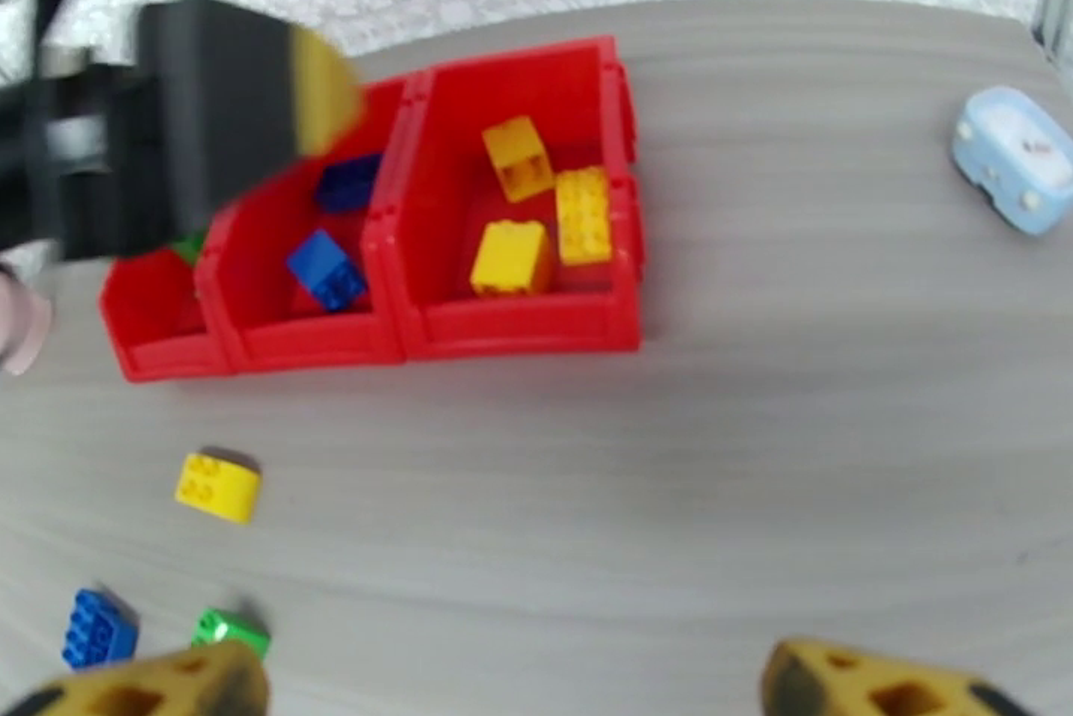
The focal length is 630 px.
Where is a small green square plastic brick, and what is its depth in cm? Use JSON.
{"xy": [217, 622], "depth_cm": 28.9}
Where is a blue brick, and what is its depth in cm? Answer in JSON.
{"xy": [100, 636], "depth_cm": 31.7}
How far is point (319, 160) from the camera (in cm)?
41.9
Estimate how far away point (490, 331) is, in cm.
30.5
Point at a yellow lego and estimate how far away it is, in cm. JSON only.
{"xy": [516, 150], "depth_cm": 35.7}
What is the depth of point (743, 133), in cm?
36.2
